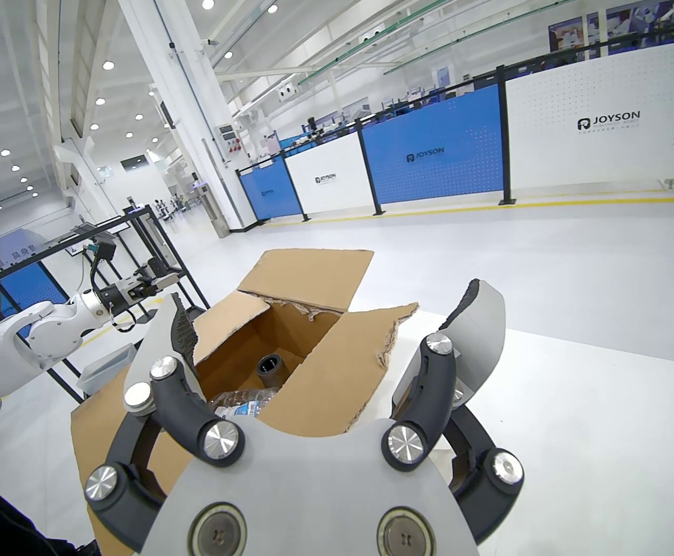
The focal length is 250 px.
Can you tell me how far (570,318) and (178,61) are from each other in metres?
5.36

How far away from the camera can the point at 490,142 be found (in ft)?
7.55

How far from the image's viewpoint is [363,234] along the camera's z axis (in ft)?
9.88

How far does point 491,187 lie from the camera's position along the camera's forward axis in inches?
98.51

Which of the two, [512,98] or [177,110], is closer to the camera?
[512,98]

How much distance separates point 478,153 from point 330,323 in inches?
110.24

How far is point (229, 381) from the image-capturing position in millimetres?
533

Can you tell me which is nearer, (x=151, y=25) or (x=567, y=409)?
(x=567, y=409)

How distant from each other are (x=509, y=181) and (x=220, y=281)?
3.33 metres

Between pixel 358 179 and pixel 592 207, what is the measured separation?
2.44 m

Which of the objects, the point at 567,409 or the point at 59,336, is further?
the point at 59,336

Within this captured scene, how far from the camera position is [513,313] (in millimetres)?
1346

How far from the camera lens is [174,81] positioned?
3600 millimetres

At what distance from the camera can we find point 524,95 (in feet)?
6.40

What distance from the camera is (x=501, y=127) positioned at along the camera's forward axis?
2.18m

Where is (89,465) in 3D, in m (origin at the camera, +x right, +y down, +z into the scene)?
(-0.277, 0.235, 0.272)

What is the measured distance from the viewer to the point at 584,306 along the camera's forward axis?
1209 millimetres

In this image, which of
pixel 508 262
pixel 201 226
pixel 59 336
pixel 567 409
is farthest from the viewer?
pixel 201 226

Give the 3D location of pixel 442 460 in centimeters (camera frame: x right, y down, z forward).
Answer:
(15.0, 24.5, 30.3)

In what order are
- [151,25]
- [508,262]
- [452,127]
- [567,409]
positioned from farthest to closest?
1. [151,25]
2. [452,127]
3. [508,262]
4. [567,409]

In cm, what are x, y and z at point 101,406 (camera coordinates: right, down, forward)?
(-32.8, 20.5, 35.4)

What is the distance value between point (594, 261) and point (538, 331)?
73.0 centimetres

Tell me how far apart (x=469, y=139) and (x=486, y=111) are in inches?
10.68
